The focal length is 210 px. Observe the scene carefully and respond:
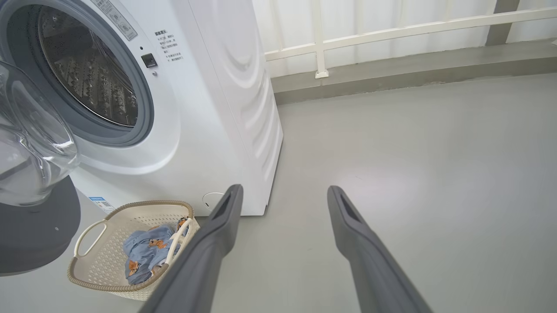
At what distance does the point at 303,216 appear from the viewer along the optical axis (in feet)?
1.974

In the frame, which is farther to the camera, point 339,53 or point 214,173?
point 339,53

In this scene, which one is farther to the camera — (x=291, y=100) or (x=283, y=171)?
(x=291, y=100)

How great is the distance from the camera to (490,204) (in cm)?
49.9

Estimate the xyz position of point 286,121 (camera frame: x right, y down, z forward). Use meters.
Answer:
(0.040, -0.161, 1.029)

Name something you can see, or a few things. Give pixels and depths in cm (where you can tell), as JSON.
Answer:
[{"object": "door", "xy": [35, 225]}, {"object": "basket", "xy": [143, 206], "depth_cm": 60.0}, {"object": "clothes", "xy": [143, 250], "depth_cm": 53.8}]

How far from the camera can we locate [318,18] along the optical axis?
1.010 metres

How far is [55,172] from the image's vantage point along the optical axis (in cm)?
35.4

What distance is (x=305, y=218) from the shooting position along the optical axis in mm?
596

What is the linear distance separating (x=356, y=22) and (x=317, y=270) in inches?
44.25

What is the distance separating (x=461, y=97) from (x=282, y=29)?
87.1 cm

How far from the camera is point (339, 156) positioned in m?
0.758

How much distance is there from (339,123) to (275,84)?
50.1 cm

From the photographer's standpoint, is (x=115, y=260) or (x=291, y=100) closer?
(x=115, y=260)

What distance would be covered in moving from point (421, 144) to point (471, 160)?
0.139 m

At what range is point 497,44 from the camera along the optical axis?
3.365 ft

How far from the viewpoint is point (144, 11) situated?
12.26 inches

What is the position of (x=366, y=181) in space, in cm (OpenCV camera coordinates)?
(26.1, 7.8, 64.5)
